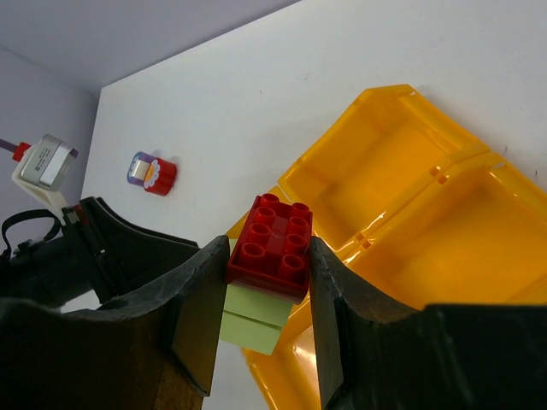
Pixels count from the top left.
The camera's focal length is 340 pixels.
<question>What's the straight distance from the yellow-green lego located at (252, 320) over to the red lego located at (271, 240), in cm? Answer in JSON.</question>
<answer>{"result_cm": 3.8}</answer>
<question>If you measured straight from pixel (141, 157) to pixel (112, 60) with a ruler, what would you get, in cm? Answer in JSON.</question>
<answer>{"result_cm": 28.3}</answer>
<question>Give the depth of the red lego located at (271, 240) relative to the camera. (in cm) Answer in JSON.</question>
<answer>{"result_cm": 14.6}</answer>
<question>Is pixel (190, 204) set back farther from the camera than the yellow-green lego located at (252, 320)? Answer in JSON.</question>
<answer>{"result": true}</answer>
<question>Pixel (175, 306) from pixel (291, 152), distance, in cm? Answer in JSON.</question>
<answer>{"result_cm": 41.3}</answer>
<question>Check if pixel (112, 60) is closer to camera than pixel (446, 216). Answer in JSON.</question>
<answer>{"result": false}</answer>
